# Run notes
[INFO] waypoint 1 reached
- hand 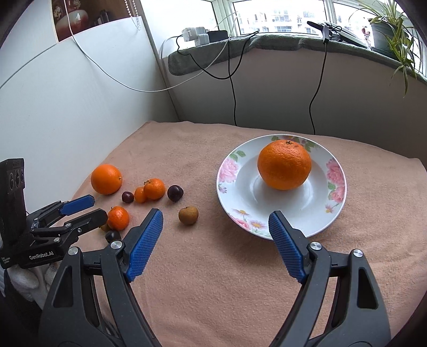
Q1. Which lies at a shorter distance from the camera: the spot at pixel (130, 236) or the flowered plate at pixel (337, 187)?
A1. The spot at pixel (130, 236)

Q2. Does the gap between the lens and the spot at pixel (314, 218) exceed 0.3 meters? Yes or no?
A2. No

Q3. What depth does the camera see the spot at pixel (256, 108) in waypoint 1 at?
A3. About 0.449 meters

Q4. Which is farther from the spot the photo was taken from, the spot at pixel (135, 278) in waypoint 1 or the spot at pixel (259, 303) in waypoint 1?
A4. The spot at pixel (135, 278) in waypoint 1

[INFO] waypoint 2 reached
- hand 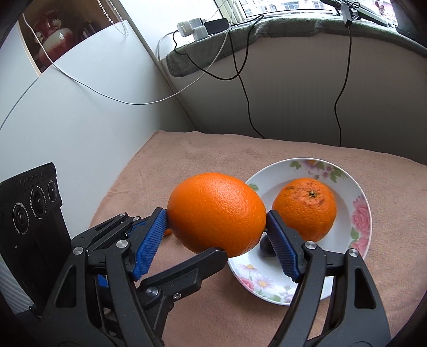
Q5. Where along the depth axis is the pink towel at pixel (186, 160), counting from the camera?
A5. About 0.348 meters

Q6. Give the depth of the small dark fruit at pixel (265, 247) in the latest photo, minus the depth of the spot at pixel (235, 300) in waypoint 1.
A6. 0.032 meters

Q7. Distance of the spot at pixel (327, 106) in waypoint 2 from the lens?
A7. About 0.284 meters

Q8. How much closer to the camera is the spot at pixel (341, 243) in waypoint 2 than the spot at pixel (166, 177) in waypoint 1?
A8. 0.171 meters

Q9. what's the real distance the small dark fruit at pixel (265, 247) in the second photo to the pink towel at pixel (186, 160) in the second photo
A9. About 0.243 meters

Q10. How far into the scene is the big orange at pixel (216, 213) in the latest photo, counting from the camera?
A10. About 0.094 meters

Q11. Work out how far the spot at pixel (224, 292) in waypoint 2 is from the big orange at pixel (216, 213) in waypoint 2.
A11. About 0.143 meters

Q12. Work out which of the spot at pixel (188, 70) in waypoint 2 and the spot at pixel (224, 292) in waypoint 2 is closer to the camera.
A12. The spot at pixel (224, 292) in waypoint 2

